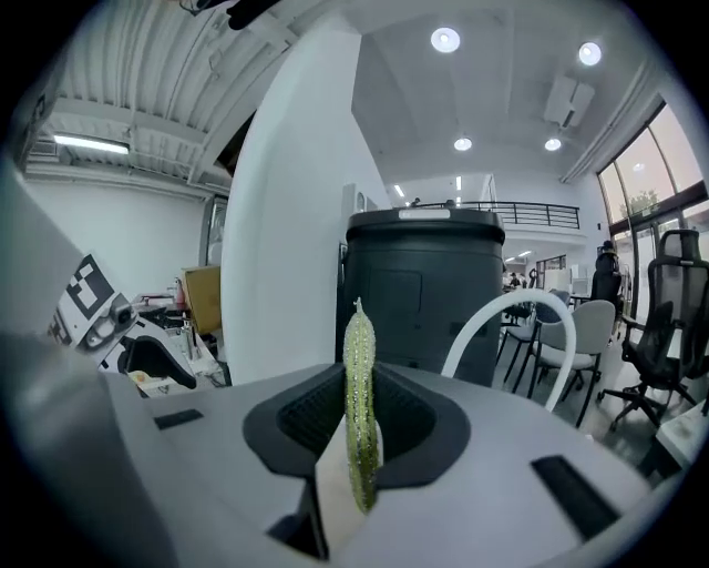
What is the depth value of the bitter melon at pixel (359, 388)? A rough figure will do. about 9 cm
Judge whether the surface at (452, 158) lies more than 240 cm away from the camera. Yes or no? yes
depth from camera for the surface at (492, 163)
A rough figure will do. about 352 cm
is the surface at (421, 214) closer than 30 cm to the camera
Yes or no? no
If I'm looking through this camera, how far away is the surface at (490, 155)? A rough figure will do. about 332 cm
